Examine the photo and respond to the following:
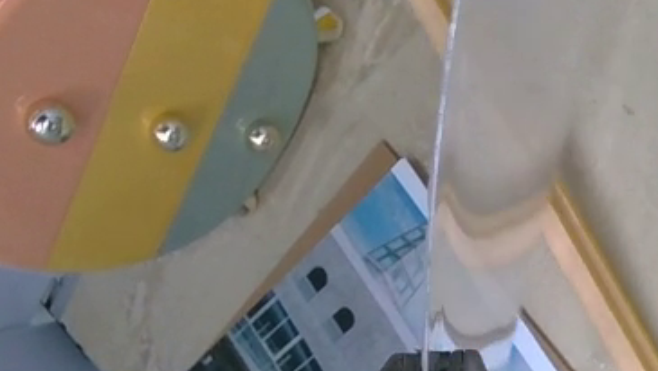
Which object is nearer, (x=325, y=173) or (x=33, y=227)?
(x=33, y=227)

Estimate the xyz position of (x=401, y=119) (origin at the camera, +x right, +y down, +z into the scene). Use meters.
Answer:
(0.051, -0.045, 0.538)

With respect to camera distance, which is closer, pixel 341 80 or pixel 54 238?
pixel 54 238

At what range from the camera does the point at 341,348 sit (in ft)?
1.89

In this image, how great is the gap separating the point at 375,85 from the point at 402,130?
0.04 metres

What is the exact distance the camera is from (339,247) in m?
0.57

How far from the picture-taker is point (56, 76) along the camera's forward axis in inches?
16.40

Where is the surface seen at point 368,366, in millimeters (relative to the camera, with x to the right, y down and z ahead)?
(30, 131, 560)

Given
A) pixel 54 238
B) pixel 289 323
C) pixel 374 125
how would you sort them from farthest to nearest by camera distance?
1. pixel 289 323
2. pixel 374 125
3. pixel 54 238

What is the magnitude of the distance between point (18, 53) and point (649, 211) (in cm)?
34.0

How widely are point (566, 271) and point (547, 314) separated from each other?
0.107 ft

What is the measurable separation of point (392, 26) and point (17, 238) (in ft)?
0.87

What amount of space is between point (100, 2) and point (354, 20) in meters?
0.20

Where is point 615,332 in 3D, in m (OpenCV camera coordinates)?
(0.172, 0.088, 0.441)

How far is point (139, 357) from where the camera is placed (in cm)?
71.6

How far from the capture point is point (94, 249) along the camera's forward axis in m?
0.50

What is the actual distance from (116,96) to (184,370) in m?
0.31

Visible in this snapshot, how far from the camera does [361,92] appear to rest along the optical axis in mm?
558

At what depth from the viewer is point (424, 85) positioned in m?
0.53

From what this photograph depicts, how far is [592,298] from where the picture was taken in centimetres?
45.1

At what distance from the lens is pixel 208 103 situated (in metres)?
0.49

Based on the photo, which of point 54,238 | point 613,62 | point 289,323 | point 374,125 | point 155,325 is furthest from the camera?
point 155,325

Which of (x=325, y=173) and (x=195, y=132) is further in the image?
(x=325, y=173)
